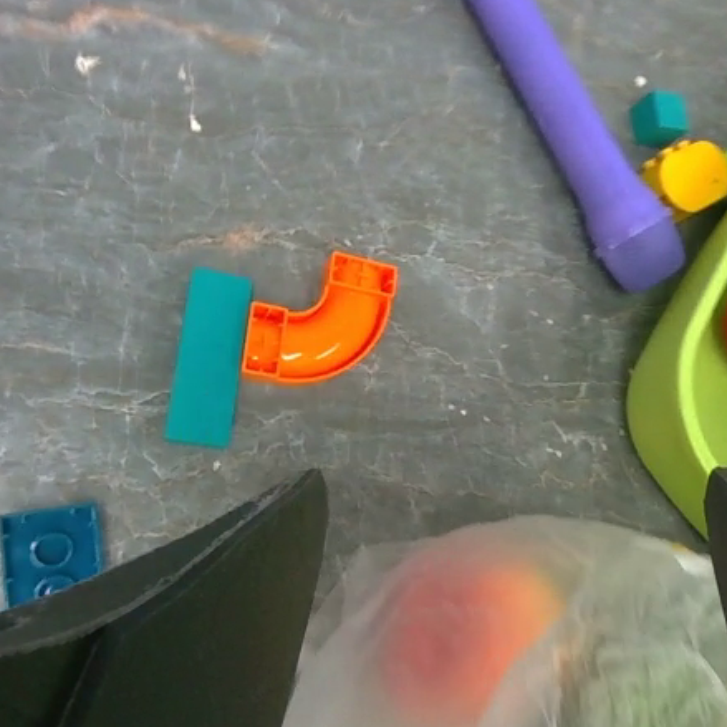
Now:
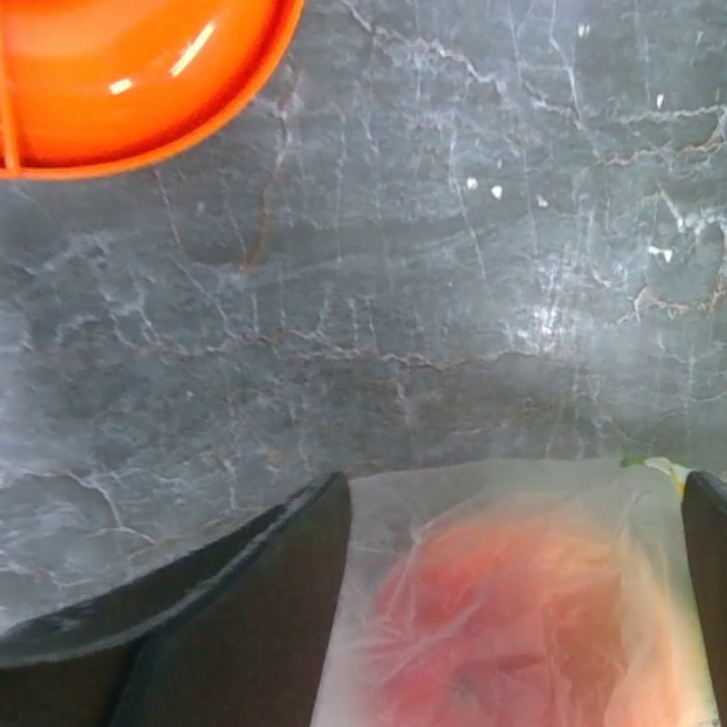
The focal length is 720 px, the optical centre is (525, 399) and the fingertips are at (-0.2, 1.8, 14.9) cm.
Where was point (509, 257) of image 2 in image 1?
[470, 443]
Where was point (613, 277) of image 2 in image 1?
[527, 461]
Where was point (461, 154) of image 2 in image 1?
[446, 394]
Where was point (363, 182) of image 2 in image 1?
[401, 401]
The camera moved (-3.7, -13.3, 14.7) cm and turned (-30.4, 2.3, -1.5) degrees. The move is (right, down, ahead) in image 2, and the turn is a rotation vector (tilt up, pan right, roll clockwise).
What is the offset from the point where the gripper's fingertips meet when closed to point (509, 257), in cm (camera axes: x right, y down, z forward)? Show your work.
Match in image 1: (470, 443)
Lens distortion: small
Without the rotation = (470, 443) rotated by (30.4, -2.3, 1.5) degrees = (436, 31)
Disparity in y = 31 - 257 = -226 px
Pixels from centre = 31 - 399 = -368 px
Depth = (focal length · move down - pixels from centre · move ahead) / disparity = (720 · (-13.3) - (-368) · 14.7) / (-226) = (-9576 - (-5409.6)) / (-226) = -4166.4 / (-226) = 18.4 cm
Right of the camera = (x - centre x) · depth / focal length = (509 - 525) · 18.4 / 720 = -0.4 cm
Down from the camera = (y - centre y) · depth / focal length = (257 - 399) · 18.4 / 720 = -3.6 cm
From the fingertips = (right, down, depth) - fingertips = (-0.4, -3.6, 18.4) - (-0.2, 1.8, 14.9) = (-0.2, -5.4, 3.5) cm
Between the fingers? no
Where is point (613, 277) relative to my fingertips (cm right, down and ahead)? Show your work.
Match in image 1: (527, 461)
Lens distortion: small
Without the rotation = (527, 461) rotated by (30.4, -2.3, 1.5) degrees = (500, 55)
Disparity in y = 55 - 277 = -222 px
Pixels from centre = 55 - 399 = -344 px
Depth = (focal length · move down - pixels from centre · move ahead) / disparity = (720 · (-13.3) - (-344) · 14.7) / (-222) = (-9576 - (-5056.8)) / (-222) = -4519.2 / (-222) = 20.4 cm
Right of the camera = (x - centre x) · depth / focal length = (613 - 525) · 20.4 / 720 = 2.5 cm
Down from the camera = (y - centre y) · depth / focal length = (277 - 399) · 20.4 / 720 = -3.5 cm
From the fingertips = (right, down, depth) - fingertips = (2.5, -3.5, 20.4) - (-0.2, 1.8, 14.9) = (2.7, -5.3, 5.5) cm
Between the fingers? no
